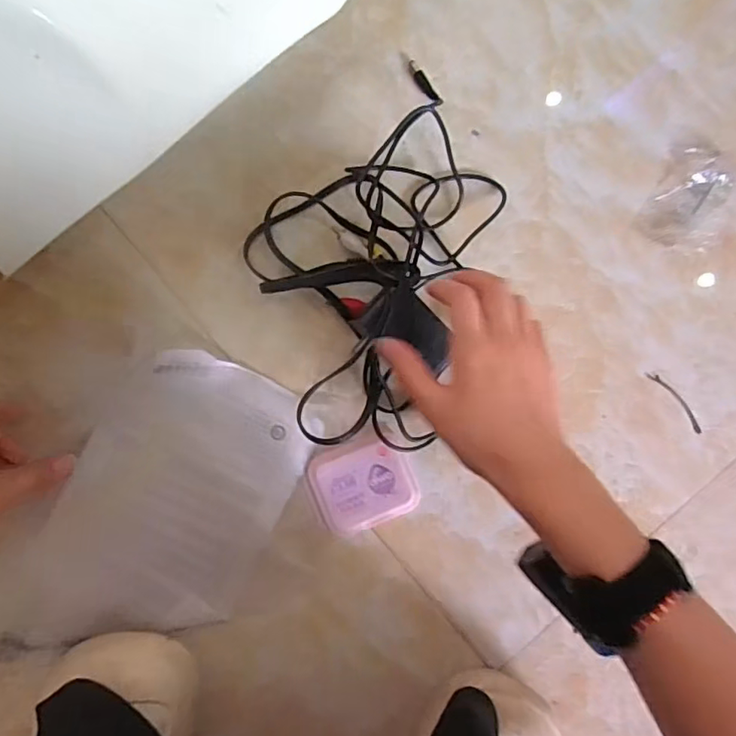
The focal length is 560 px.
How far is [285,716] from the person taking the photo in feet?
1.383

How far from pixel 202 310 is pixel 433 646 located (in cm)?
30.8

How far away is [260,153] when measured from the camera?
0.418 m

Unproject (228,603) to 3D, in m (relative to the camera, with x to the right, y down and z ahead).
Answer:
(-0.104, 0.175, 0.414)

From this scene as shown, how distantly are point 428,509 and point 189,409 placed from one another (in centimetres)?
19.3

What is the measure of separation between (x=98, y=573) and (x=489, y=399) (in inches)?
12.26

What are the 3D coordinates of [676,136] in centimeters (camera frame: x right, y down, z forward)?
(24.1, -18.1, 43.5)

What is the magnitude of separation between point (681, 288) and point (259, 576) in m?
0.391

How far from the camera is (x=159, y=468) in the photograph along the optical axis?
1.337 ft

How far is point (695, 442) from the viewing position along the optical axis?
0.431 m

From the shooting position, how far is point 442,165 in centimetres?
43.4

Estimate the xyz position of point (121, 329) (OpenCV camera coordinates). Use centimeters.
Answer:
(-18.5, -2.9, 41.8)

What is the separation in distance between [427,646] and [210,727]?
0.561 ft

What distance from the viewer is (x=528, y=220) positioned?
43.0 centimetres

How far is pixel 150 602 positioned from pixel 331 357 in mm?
224

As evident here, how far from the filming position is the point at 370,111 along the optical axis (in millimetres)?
430

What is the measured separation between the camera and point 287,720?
0.421 metres

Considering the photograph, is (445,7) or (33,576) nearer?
(33,576)

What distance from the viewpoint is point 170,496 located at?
409 millimetres
